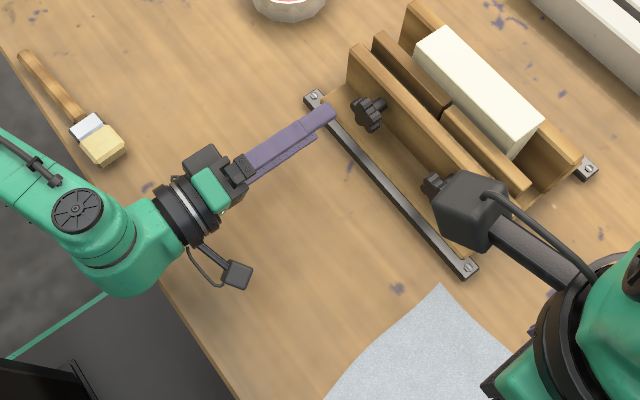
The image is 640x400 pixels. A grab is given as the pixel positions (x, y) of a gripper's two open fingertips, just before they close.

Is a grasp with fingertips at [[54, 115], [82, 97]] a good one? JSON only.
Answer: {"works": true}

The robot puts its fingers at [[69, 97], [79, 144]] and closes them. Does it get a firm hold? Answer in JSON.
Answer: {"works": false, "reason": "too_narrow"}

